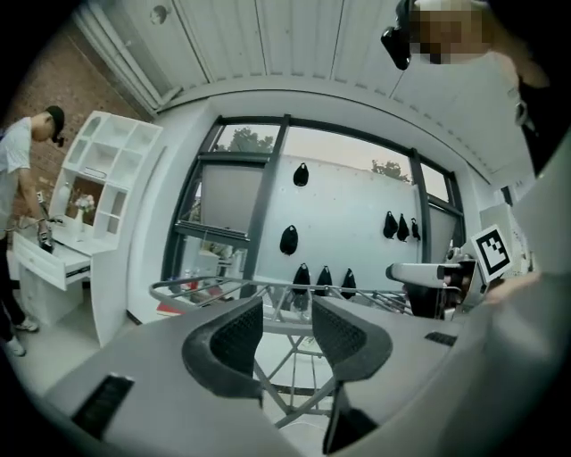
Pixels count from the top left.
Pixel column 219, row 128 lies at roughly 1.44 meters from the camera.
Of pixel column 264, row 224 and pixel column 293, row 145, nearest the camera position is pixel column 264, row 224.
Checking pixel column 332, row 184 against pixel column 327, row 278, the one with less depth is pixel column 327, row 278.
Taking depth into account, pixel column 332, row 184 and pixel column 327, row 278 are 0.86 meters apart.
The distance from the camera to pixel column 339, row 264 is 1.10 meters.
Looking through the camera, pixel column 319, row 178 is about 1.25 meters away.
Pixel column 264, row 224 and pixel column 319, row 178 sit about 0.69 meters from each other.
